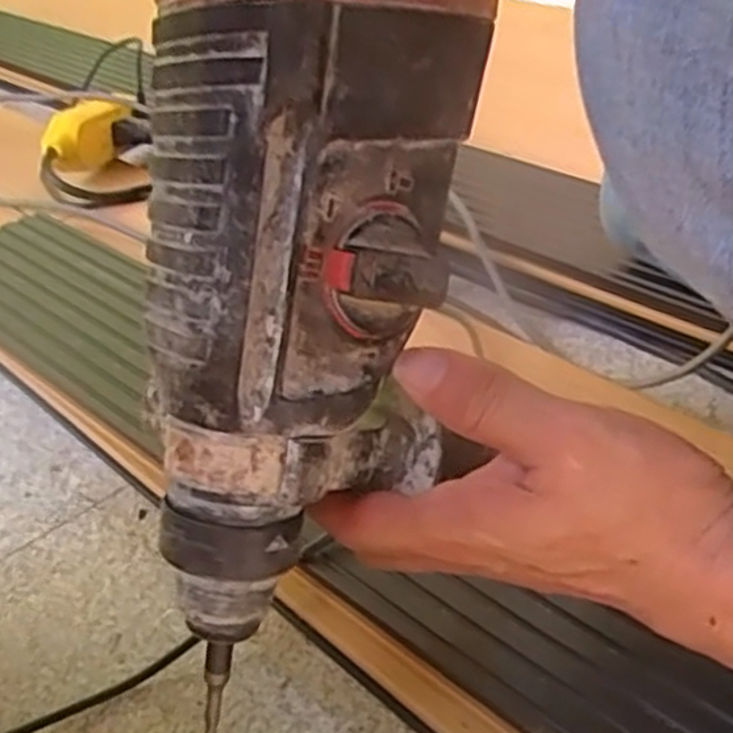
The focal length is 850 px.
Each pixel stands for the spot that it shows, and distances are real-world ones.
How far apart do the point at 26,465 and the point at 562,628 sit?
410 millimetres

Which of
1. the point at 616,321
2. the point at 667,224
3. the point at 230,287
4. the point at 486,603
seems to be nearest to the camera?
the point at 667,224

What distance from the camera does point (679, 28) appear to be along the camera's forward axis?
177 millimetres

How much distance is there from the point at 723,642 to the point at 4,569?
0.441 meters

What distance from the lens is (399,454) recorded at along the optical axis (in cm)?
30.5

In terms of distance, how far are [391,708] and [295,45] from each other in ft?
1.063

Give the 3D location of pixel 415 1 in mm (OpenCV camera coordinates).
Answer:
(12, -93, 245)

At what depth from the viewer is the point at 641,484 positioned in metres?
0.251

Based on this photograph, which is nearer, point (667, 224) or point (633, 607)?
point (667, 224)

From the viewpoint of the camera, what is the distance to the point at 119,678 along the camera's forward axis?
0.451 meters

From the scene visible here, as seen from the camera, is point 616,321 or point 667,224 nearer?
point 667,224

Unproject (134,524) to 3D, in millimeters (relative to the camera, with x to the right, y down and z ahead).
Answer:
(-156, 107, 556)

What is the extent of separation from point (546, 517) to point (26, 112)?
3.788 feet

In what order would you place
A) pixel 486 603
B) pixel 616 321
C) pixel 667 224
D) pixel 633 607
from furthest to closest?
pixel 616 321 → pixel 486 603 → pixel 633 607 → pixel 667 224

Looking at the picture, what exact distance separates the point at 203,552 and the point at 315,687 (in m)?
0.209

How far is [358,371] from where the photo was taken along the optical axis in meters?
0.274

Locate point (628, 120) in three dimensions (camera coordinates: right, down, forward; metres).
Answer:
(0.055, -0.050, 0.196)

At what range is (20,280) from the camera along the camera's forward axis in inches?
30.70

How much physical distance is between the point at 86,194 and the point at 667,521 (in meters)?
0.856

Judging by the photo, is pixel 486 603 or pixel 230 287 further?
pixel 486 603

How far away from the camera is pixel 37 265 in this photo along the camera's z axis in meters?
0.801

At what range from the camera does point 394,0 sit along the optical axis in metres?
0.242

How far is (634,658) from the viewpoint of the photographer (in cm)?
39.0
